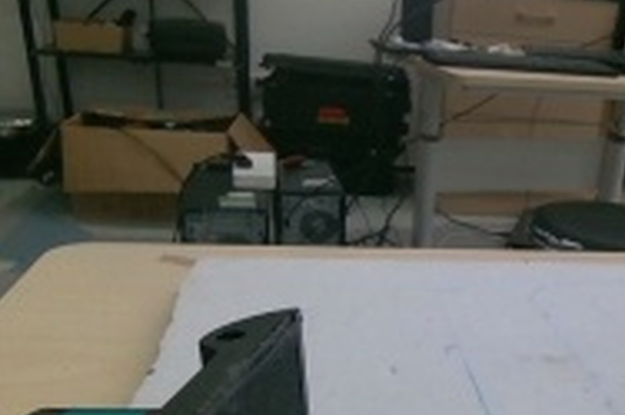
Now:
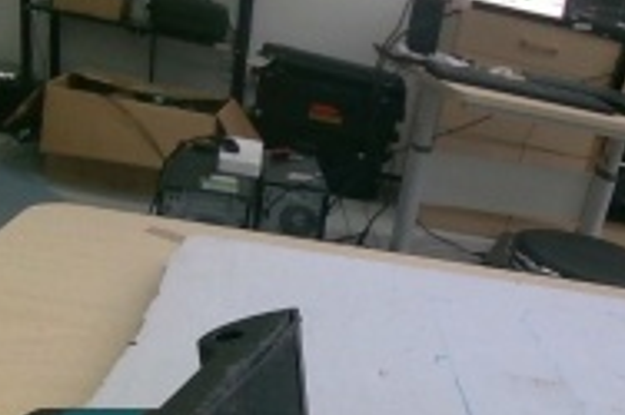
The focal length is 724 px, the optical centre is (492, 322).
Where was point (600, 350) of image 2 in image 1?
[611, 319]
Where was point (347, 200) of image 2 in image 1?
[364, 199]
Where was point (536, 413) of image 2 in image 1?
[549, 390]
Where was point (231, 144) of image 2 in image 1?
[243, 159]
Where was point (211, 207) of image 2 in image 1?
[231, 224]
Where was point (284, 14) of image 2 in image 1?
[279, 23]
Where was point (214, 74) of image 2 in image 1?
[220, 92]
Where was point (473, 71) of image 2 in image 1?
[471, 52]
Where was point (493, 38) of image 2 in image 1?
[488, 16]
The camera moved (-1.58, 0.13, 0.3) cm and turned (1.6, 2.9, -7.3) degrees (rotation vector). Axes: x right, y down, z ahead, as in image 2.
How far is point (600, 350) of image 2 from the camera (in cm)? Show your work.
In image 1: (611, 319)
Lens distortion: small
With the camera's turn undone = (611, 319) rotated by (-1.6, -2.9, 7.3) degrees = (572, 352)
Disparity in x = 572 - 600 = -28 px
Pixels from centre = 572 - 492 = 80 px
Depth = (focal length * move right - pixels from centre * move ahead) / disparity = (724 * (-1.58) - 80 * 0.3) / (-28) = (-1143.92 - 24) / (-28) = -1167.92 / (-28) = 41.7 cm
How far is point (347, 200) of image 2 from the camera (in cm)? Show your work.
In image 1: (364, 199)
Lens distortion: small
With the camera's turn undone = (364, 199) rotated by (-1.6, -2.9, 7.3) degrees = (342, 201)
Disparity in x = 342 - 347 = -5 px, too small to triangulate
Depth by eye ≈ 277.1 cm
